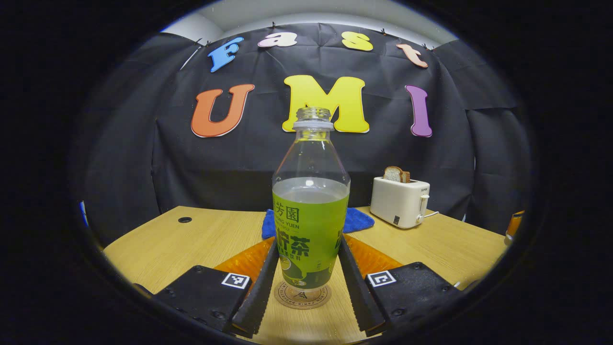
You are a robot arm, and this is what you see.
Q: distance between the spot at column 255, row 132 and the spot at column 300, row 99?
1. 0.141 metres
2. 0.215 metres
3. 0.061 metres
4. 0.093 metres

2

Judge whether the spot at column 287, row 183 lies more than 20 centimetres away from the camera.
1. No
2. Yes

1

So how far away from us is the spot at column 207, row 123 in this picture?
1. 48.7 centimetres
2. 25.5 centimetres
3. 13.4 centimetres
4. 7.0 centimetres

1

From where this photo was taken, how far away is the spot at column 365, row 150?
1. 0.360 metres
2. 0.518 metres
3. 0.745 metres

2

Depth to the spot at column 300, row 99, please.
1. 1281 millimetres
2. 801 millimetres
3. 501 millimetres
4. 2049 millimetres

3

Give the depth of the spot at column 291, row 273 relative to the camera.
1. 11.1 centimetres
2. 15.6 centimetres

1

